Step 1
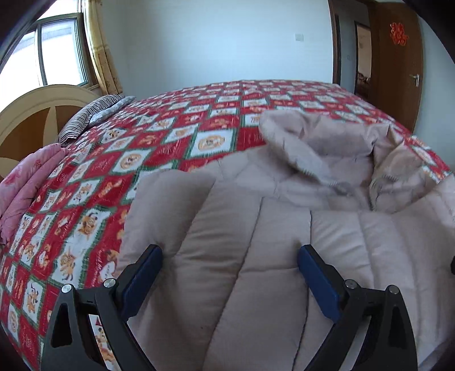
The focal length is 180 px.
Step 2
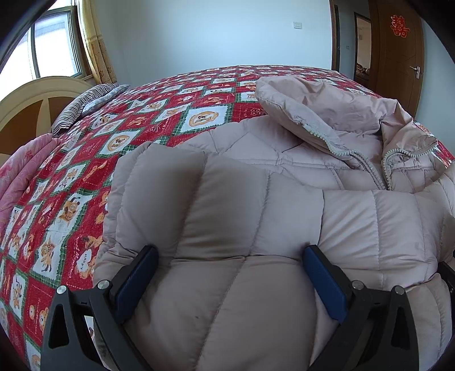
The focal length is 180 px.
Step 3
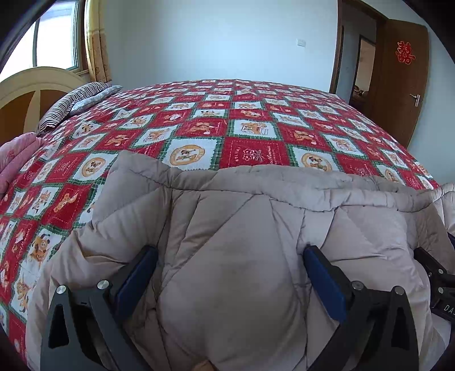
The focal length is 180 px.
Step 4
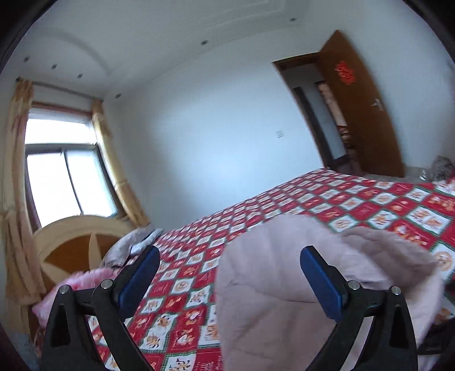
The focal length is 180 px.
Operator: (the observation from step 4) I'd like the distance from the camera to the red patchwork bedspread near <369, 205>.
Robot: 44.5 centimetres.
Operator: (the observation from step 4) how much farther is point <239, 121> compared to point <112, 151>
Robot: 42.8 centimetres.
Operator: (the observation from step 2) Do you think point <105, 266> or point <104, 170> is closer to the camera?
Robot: Point <105, 266>.
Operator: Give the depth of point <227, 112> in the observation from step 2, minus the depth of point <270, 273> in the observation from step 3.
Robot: 20.0 centimetres.
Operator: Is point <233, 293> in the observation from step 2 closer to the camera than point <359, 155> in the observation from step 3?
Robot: Yes.
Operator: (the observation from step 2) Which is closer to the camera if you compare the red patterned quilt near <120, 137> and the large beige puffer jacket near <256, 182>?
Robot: The large beige puffer jacket.
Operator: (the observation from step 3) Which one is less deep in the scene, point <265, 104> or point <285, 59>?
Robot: Point <265, 104>.
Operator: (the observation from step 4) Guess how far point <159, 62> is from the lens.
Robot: 177.3 centimetres.
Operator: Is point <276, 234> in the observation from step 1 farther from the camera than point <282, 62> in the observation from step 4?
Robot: No.
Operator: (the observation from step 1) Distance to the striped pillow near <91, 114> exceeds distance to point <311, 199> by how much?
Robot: 62.1 centimetres.
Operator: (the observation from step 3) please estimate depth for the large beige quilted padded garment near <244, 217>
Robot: 9.9 centimetres.
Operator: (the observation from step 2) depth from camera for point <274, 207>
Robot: 10.8 centimetres.
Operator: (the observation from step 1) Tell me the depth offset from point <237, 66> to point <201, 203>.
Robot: -143.5 centimetres.
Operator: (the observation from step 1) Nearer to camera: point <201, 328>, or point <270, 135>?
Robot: Point <201, 328>.
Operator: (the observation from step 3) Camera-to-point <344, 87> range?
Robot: 265.5 centimetres.
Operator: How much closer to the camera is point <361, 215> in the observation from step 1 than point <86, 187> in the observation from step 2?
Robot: 8.9 centimetres.
